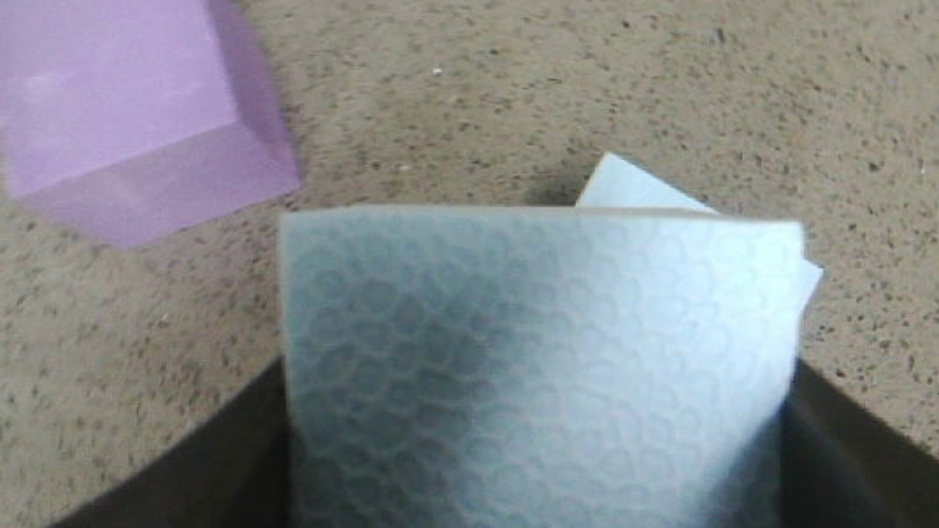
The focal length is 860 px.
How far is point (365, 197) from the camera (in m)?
0.279
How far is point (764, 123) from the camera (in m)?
0.283
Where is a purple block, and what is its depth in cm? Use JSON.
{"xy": [141, 128], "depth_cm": 22.2}
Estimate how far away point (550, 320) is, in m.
0.094
